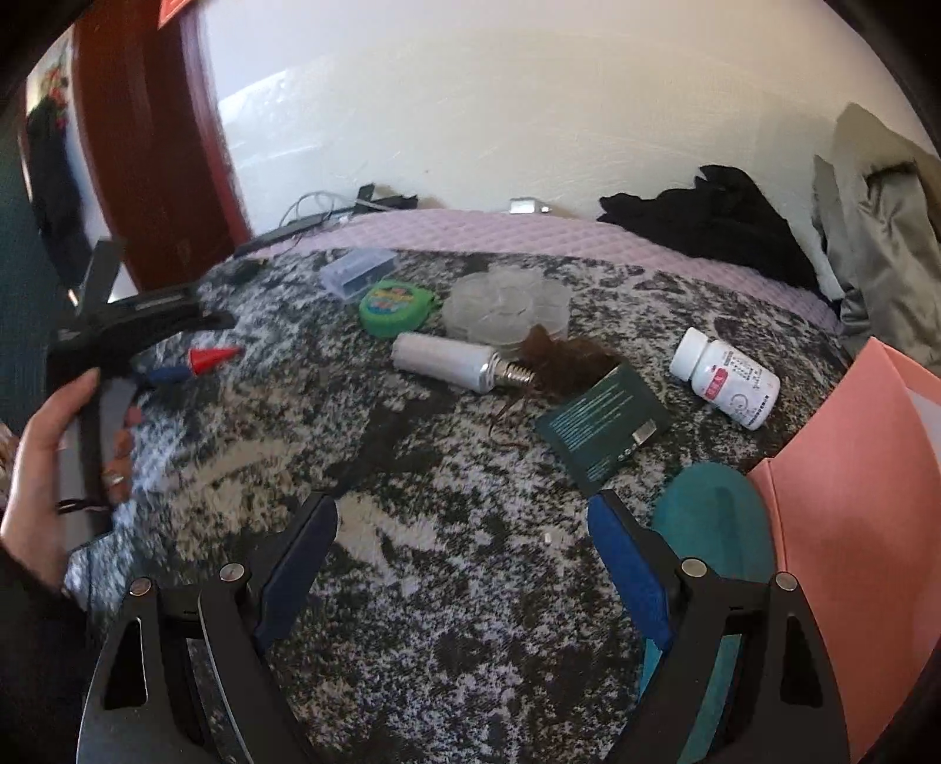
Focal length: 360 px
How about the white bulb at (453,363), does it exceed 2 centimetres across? yep
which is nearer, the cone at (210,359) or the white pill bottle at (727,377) the white pill bottle
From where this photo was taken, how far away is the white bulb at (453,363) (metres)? 0.240 metres
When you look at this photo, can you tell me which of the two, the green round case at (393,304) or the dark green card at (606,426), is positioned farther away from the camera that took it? the green round case
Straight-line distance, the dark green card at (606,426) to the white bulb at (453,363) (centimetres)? 10.6 centimetres
